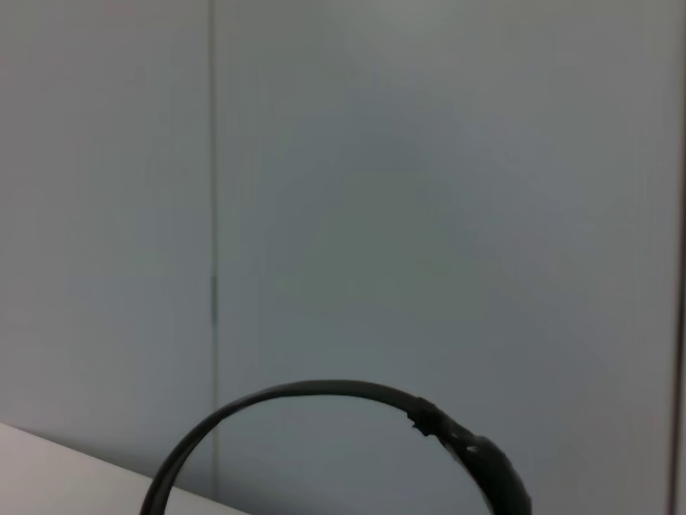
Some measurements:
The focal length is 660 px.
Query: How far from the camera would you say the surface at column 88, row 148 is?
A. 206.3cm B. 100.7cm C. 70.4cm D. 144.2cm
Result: C. 70.4cm
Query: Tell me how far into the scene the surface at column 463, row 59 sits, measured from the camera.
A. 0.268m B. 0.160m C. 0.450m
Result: C. 0.450m
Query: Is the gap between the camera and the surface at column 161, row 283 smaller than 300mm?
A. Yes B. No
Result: B. No
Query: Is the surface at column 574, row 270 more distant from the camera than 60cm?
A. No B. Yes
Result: A. No
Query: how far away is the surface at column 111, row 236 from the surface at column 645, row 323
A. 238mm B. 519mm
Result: B. 519mm
